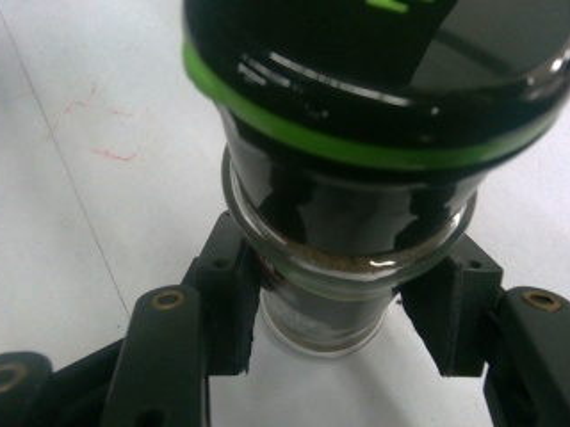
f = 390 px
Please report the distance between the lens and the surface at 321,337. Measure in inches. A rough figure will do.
about 3 inches

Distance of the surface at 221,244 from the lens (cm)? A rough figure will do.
about 8 centimetres

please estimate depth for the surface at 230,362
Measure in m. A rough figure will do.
about 0.07 metres

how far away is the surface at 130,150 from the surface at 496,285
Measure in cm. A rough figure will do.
about 15 centimetres

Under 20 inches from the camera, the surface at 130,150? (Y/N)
Y

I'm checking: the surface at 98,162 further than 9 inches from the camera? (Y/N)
N

